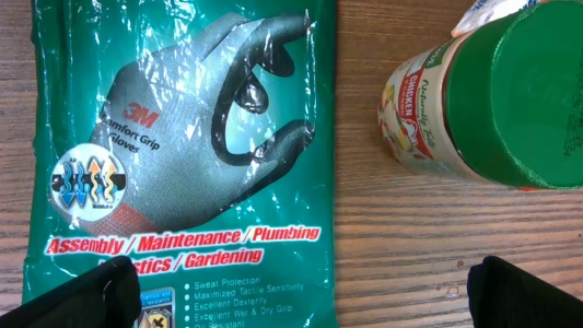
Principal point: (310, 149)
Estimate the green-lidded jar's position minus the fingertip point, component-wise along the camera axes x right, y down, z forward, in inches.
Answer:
(2.7, -1.9, 0.8)
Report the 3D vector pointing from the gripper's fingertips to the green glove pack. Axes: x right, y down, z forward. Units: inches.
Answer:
(-2.1, -3.3, 2.4)
